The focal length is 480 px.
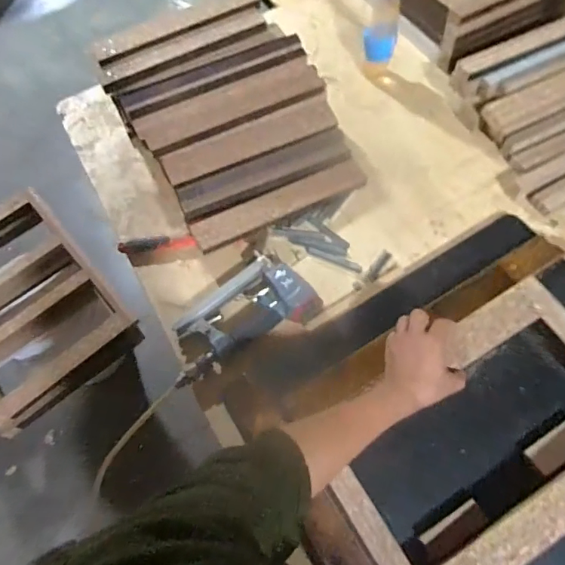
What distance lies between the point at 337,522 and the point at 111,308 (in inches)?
31.89

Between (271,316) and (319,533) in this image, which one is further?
(271,316)

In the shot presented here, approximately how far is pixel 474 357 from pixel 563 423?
14.1cm

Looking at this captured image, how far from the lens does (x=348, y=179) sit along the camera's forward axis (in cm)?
84.7

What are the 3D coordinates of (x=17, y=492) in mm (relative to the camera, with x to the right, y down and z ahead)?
(-812, 642, 1465)

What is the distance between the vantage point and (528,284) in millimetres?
655

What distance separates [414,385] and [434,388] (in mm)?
26

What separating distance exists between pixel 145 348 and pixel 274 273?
1068 millimetres

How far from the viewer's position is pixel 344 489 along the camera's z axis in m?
0.58

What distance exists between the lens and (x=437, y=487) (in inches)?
24.22

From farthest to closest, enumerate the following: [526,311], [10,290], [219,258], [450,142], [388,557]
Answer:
[10,290] → [450,142] → [219,258] → [526,311] → [388,557]

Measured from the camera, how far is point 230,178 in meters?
0.83

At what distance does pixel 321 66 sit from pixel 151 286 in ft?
1.90

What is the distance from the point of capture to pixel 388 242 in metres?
0.80

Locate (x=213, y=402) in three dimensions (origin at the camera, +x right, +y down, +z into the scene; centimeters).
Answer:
(-10.2, 17.5, 70.1)

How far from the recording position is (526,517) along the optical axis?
0.55m

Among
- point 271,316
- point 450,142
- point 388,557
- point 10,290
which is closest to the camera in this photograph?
point 388,557

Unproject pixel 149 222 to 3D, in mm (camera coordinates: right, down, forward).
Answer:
(-241, -110, 860)

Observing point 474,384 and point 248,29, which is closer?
point 474,384

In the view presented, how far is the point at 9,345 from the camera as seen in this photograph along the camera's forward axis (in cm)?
114.8

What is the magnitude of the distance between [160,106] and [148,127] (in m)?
0.04

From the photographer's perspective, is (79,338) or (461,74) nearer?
(461,74)

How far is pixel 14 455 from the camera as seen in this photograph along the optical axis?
4.870 feet
